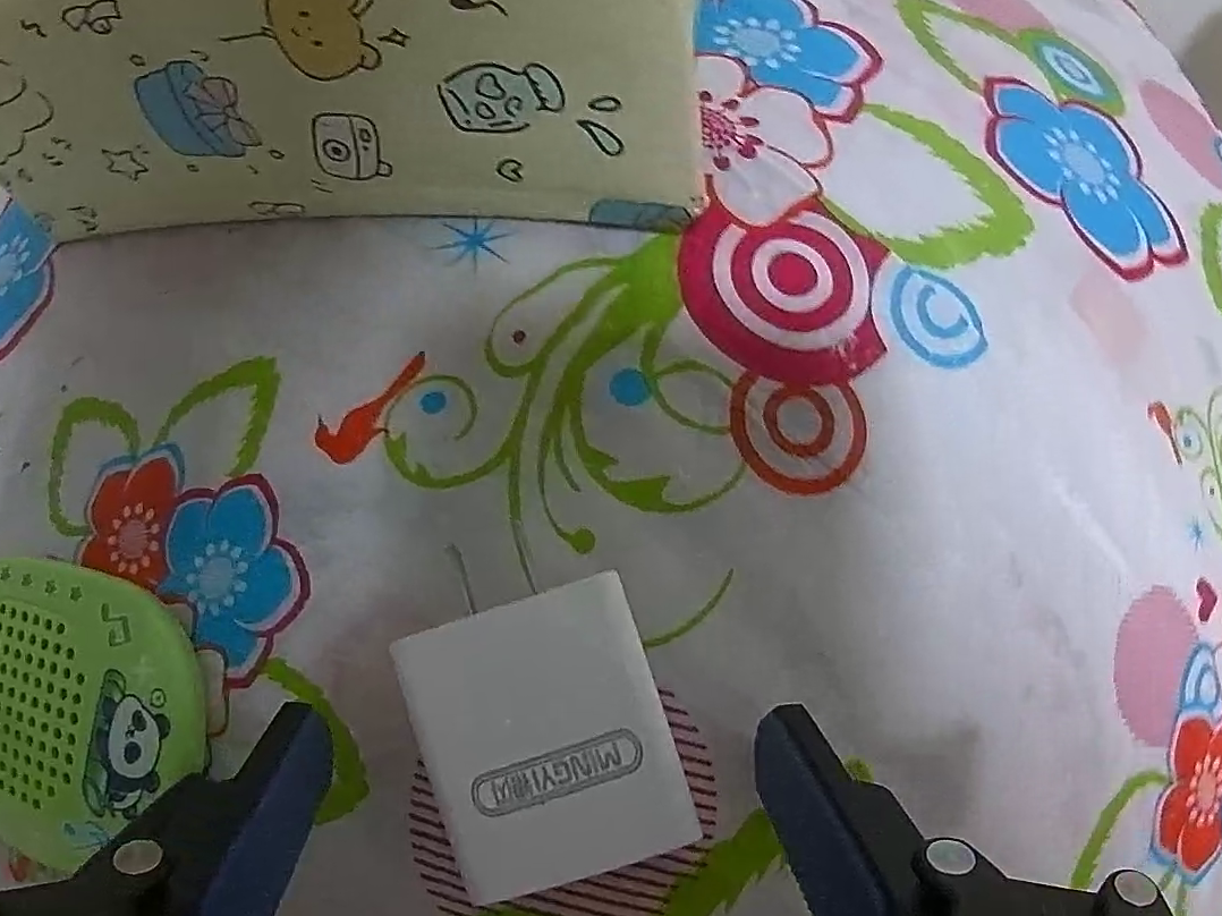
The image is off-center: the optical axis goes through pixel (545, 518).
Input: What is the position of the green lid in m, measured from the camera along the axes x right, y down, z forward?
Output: (-0.107, 0.040, 0.130)
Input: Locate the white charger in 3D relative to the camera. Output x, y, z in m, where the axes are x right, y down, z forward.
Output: (-0.001, 0.028, 0.106)
